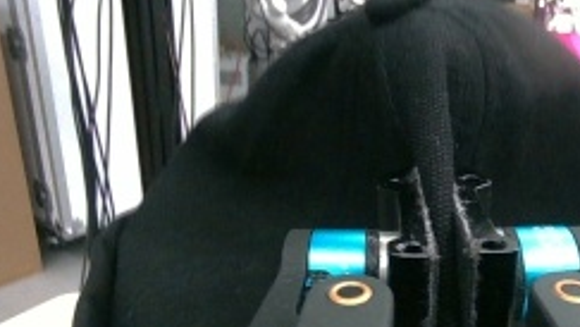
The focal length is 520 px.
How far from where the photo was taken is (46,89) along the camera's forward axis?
173.9cm

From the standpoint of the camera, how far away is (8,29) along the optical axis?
1741 mm

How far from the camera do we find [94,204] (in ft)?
3.743

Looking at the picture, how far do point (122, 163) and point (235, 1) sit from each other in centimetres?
158.8

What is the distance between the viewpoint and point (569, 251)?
0.077 meters

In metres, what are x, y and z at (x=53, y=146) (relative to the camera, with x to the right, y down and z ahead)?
(-0.739, -0.049, 1.799)

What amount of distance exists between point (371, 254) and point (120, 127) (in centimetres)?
161.6

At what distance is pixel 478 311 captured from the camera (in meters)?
0.080

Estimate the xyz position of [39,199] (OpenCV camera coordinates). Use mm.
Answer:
(-839, 127, 1919)

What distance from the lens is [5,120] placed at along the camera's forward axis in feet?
5.718

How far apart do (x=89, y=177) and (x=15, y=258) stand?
92.5cm

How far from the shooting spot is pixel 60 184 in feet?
6.030

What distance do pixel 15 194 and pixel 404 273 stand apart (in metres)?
1.939

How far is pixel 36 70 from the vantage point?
173.2 centimetres

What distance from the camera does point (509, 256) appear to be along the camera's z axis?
7.6 cm

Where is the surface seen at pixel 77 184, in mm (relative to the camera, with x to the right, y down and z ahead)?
(-696, 76, 1867)
